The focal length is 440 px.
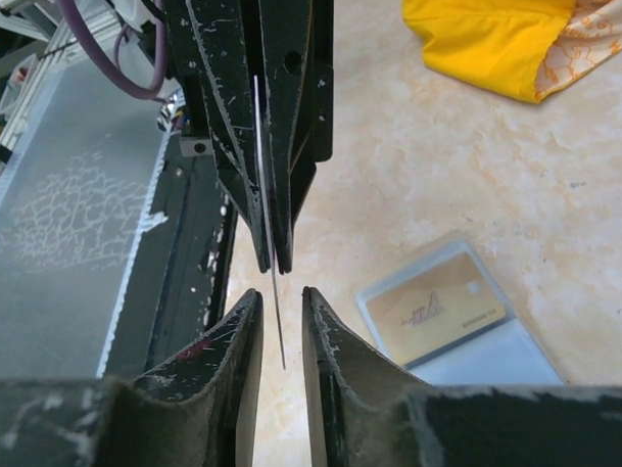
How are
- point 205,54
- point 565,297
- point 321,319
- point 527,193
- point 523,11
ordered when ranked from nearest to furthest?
point 321,319, point 205,54, point 565,297, point 527,193, point 523,11

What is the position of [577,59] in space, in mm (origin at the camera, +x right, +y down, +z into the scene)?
(234, -152, 395)

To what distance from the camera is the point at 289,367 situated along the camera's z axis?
1.200 feet

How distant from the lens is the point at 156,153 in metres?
0.593

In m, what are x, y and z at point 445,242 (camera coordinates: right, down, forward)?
(0.109, 0.008, 0.364)

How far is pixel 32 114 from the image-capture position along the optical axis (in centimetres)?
84.5

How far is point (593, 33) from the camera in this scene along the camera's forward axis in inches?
15.31

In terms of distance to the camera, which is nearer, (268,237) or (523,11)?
(268,237)

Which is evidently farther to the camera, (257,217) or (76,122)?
(76,122)

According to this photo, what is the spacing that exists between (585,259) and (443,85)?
0.223 meters

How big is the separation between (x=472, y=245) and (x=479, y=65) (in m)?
0.183

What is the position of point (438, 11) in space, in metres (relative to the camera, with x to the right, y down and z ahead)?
(0.129, -0.225, 0.452)

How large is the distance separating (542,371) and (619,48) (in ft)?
0.950

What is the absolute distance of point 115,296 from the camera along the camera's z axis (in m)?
0.485

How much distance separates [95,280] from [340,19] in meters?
0.452

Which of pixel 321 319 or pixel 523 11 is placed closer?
pixel 321 319

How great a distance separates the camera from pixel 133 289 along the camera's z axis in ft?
1.575

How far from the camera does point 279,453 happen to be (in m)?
0.334

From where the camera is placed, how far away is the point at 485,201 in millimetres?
368

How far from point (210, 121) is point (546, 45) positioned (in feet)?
1.104

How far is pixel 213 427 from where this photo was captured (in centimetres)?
7.0

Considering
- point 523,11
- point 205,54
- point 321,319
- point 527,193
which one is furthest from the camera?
point 523,11

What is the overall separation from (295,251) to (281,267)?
0.246m
